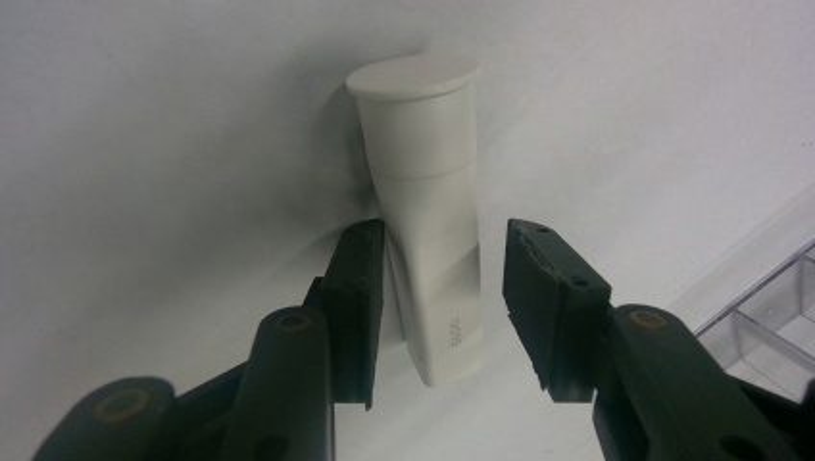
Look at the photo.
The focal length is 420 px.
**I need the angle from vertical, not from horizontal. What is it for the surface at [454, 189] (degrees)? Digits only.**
87

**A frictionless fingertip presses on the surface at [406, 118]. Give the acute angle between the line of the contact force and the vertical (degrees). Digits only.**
30

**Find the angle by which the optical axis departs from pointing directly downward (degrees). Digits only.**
34

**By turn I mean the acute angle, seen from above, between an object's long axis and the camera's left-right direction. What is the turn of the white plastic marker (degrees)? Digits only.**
81

